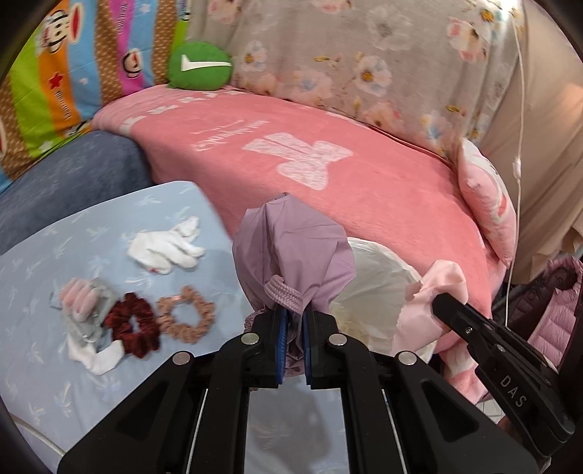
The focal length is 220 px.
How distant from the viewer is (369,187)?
484mm

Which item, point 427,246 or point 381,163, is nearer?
point 427,246

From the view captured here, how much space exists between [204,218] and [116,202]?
20.7 centimetres

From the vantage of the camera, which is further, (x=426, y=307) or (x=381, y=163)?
(x=381, y=163)

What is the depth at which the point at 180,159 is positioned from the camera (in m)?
0.471

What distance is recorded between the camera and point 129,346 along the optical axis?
0.175 metres

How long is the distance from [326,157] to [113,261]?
1.661ft

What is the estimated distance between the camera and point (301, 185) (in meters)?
0.420

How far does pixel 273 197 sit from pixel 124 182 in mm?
534

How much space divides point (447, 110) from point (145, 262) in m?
1.055

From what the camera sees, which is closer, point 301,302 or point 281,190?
point 301,302

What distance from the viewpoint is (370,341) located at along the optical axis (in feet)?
1.438

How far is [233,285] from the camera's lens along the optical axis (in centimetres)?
29.3

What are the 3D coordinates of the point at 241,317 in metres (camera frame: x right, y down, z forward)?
(-0.069, 0.099, 0.264)

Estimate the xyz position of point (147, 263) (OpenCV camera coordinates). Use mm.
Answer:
(-204, 34, 257)

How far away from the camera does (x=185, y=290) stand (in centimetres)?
25.3

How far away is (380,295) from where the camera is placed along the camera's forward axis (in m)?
0.423
